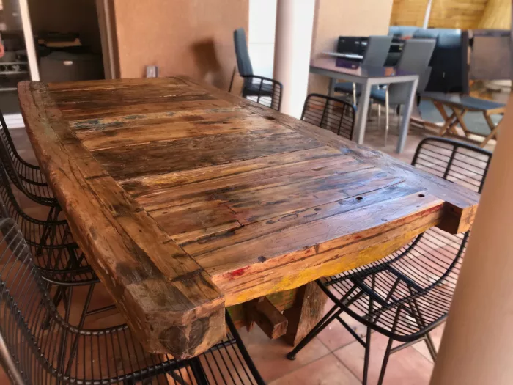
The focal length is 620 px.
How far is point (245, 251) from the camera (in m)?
1.776
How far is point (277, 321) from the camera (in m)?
2.364
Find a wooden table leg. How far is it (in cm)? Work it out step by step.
Location: (304, 312)
Edge pixels: (290, 344), (316, 284)
Span in the image = √((316 − 290)² + (344 − 284)²) = 65 px
True span ≈ 28.2 cm
Depth = focal length × true span ÷ span in the image = 620 × 28.2 ÷ 65 = 269.0 cm
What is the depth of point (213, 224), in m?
1.886
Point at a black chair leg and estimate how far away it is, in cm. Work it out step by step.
Location: (316, 331)
Edge pixels: (287, 358), (338, 308)
Span in the image = √((338 − 287)² + (358 − 308)²) = 71 px
True span ≈ 29.0 cm
Depth = focal length × true span ÷ span in the image = 620 × 29.0 ÷ 71 = 253.2 cm
